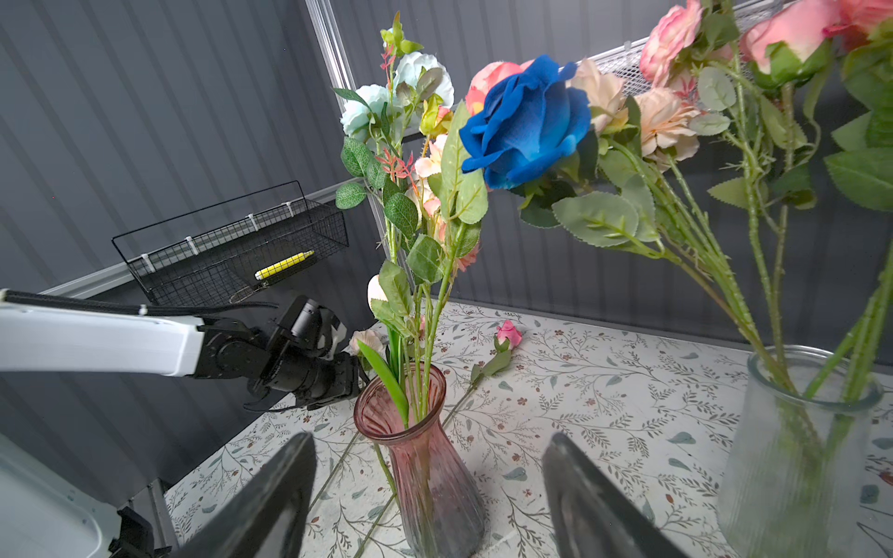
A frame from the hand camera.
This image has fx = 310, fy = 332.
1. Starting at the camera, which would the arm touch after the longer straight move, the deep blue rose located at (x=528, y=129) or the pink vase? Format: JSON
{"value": "the pink vase"}
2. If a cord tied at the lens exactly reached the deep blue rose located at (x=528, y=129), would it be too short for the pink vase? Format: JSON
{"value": "yes"}
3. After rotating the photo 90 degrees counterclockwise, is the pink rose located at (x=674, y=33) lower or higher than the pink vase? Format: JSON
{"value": "higher"}
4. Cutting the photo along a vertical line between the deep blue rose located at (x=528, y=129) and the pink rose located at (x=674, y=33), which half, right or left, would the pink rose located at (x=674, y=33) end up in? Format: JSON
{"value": "right"}
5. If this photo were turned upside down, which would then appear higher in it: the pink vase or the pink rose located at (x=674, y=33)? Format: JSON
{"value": "the pink vase"}
